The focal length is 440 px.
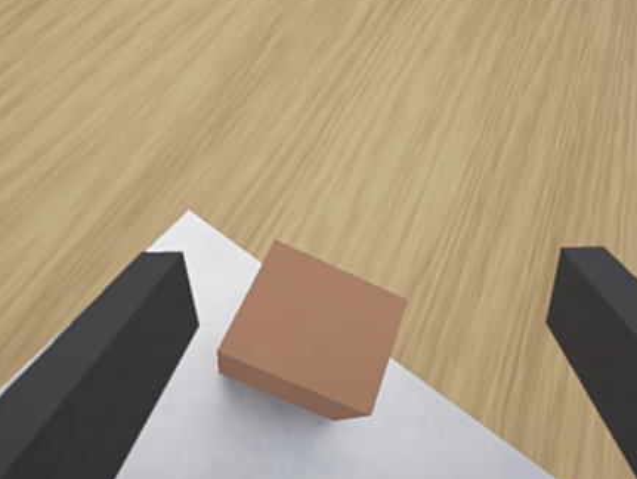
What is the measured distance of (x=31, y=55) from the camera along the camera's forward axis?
0.287m

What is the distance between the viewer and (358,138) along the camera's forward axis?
31.1 cm

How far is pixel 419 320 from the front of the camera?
0.869 ft

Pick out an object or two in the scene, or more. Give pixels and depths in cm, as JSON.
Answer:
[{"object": "block", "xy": [312, 334], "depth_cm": 18.2}]

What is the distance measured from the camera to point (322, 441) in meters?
0.228

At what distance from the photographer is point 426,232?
11.45 inches

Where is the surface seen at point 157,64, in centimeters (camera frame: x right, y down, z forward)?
(-10.4, -11.6, 30.3)

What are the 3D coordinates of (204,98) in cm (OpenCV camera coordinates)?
(-7.3, -9.4, 29.9)

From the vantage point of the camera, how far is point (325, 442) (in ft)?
0.748

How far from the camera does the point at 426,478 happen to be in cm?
22.9

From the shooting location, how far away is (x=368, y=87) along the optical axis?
0.332m

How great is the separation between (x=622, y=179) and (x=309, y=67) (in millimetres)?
278
